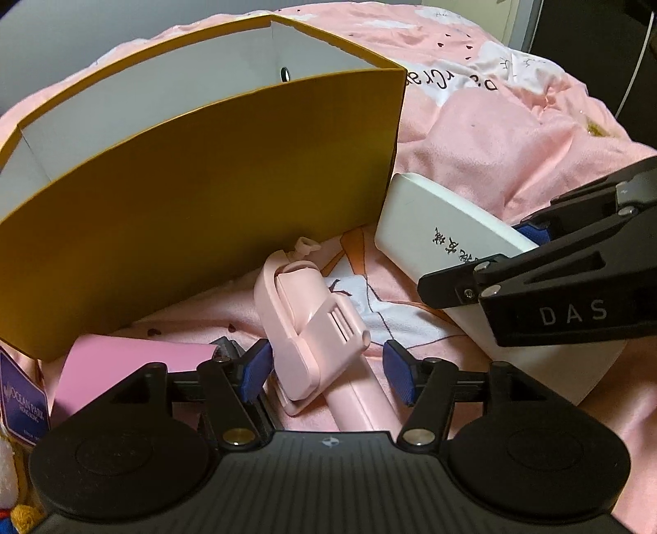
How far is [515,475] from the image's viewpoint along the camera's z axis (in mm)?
41

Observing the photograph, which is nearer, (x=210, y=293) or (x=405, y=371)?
(x=405, y=371)

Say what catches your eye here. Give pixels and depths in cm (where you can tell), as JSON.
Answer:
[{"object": "pink handheld fan", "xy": [316, 329], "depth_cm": 13.7}, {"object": "pink wallet", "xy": [123, 370]}, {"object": "open orange box", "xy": [214, 193], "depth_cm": 13.8}]

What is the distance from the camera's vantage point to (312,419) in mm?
142

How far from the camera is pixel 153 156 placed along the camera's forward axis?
10.7 centimetres

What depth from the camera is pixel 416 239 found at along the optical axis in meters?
0.162

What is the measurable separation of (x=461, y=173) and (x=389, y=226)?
0.057 meters

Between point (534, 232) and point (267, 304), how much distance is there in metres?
0.145

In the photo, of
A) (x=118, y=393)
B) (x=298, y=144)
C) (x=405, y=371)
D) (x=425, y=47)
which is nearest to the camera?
(x=118, y=393)

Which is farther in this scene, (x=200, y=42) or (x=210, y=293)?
(x=200, y=42)

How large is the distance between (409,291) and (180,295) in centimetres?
14.5

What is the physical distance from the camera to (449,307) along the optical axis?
138mm

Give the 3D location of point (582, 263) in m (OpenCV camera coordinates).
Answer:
(0.075, -0.003, 0.068)

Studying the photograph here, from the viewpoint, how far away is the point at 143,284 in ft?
0.518

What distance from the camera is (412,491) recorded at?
0.044 meters

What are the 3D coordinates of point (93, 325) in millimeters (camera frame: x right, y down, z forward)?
(-158, 34, 158)

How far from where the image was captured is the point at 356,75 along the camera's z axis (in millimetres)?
121

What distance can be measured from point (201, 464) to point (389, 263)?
0.544ft
